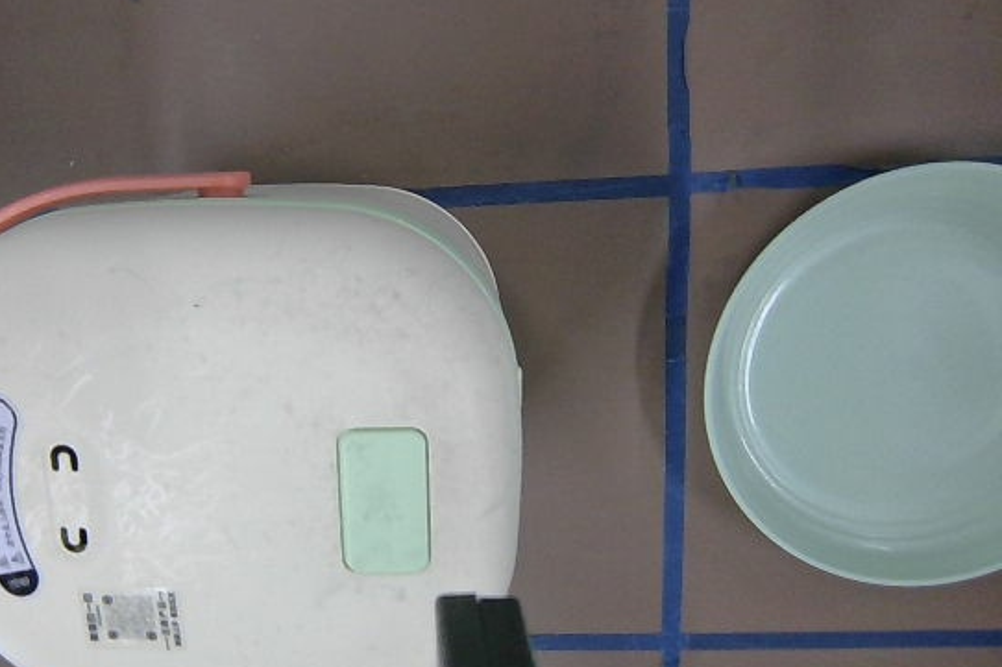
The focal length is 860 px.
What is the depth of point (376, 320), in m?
0.239
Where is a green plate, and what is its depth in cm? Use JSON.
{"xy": [856, 363], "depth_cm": 40.8}
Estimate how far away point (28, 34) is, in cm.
40.9
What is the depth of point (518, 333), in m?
0.425
